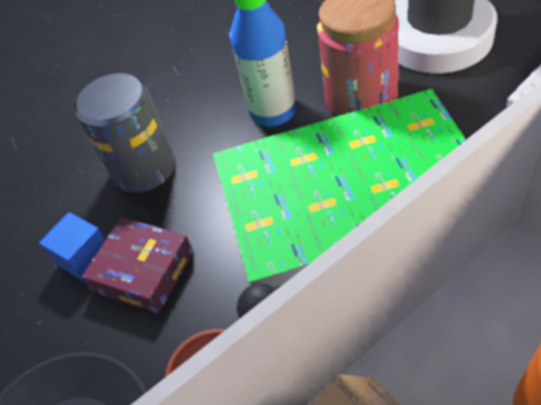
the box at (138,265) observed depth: 55.9 centimeters.
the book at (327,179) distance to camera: 59.2 centimeters.
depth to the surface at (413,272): 46.1 centimeters.
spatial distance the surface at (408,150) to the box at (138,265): 28.8 centimeters.
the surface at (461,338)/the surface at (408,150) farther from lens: The surface at (408,150).
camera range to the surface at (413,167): 58.6 centimeters.
